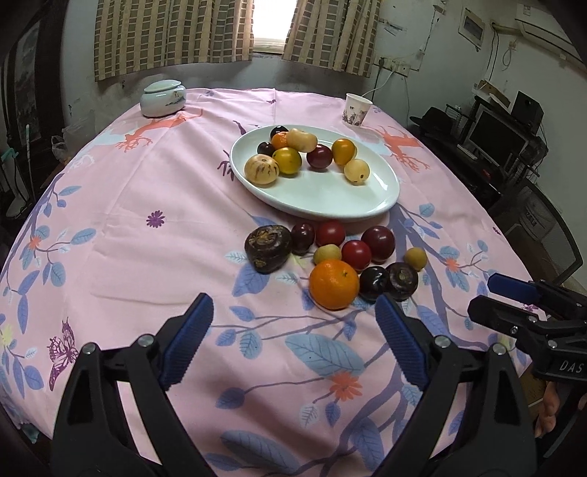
1. Estimate the speckled pale fruit @ (x=357, y=171)'s real width, not how big it looks in the image. Use centimeters. A rough figure will do.
4 cm
2. How far is the speckled pale fruit @ (x=357, y=171) from where the picture was taken? Use centimeters. A rough figure will do.
32 cm
3. How far back from the lens is the paper cup? Use centimeters. A rough figure will do.
49 cm
